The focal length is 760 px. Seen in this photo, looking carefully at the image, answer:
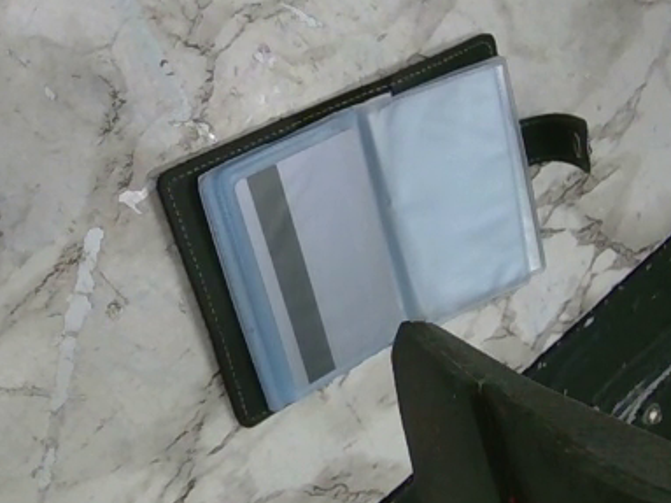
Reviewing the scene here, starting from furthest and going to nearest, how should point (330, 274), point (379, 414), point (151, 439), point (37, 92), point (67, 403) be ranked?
1. point (379, 414)
2. point (330, 274)
3. point (151, 439)
4. point (67, 403)
5. point (37, 92)

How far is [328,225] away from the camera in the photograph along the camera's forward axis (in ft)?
0.93

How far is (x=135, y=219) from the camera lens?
25.0 cm

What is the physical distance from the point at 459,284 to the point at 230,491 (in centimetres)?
12.4

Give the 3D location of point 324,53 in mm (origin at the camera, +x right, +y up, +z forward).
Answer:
(-5, 73, 282)

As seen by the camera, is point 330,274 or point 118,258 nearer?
point 118,258

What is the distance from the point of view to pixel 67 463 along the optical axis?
9.85 inches

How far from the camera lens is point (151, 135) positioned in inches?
9.76

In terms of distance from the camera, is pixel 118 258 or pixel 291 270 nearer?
pixel 118 258

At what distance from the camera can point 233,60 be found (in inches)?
10.27

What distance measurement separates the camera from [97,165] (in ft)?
0.78

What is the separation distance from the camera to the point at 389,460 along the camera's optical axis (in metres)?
0.34

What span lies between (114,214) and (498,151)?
15.4 cm

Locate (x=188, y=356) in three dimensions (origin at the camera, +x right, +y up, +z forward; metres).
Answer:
(-0.054, -0.038, 0.270)

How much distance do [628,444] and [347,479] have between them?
0.805 ft

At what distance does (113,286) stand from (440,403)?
15.3cm

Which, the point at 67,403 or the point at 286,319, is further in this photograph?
the point at 286,319

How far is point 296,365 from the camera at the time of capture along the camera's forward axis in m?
0.29

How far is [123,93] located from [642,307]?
297 millimetres

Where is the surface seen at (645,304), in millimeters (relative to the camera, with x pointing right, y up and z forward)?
(156, -27, 420)

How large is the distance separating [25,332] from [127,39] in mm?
101

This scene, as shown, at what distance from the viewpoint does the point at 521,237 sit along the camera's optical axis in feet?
1.08

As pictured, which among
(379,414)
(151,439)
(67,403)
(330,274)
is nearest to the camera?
(67,403)
